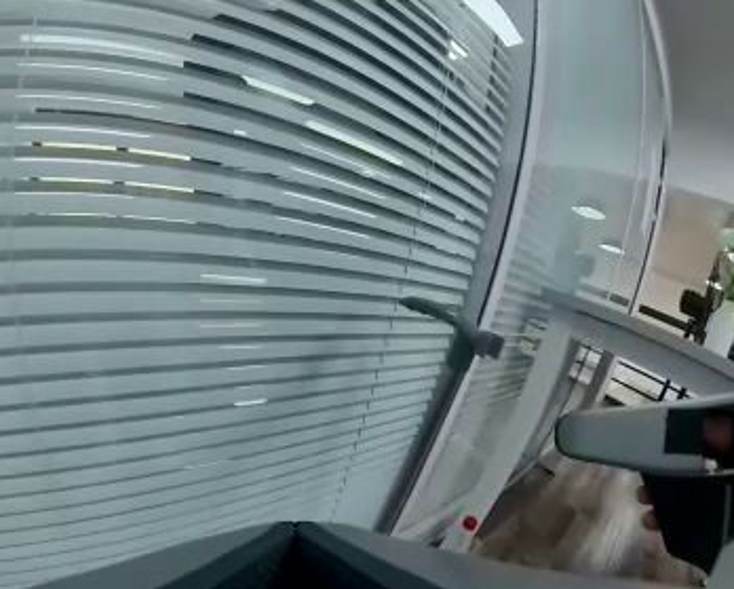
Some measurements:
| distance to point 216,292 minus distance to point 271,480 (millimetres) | -78 |
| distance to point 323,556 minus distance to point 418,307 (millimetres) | -262 |
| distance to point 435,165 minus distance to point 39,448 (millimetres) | 235 |
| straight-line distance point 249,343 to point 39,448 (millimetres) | 207 |
